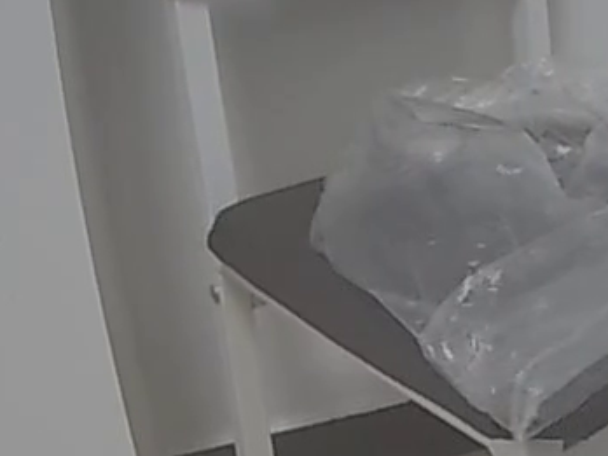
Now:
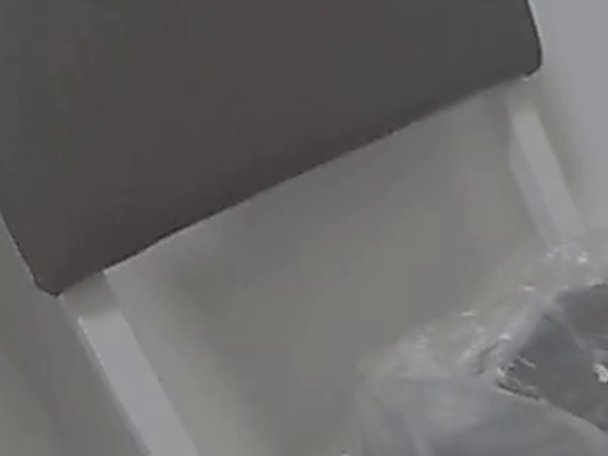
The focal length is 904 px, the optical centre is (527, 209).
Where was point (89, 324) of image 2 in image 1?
[183, 9]
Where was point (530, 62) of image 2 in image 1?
out of view
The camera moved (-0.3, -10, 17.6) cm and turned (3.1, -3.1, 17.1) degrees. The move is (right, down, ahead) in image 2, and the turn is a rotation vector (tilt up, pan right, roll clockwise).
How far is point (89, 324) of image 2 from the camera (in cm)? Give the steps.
In image 1: (183, 9)
Lens distortion: too large to triangulate
Depth ≈ 46.3 cm
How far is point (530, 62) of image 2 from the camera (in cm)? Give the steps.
In image 1: out of view, so can't triangulate
Depth ≈ 64.9 cm
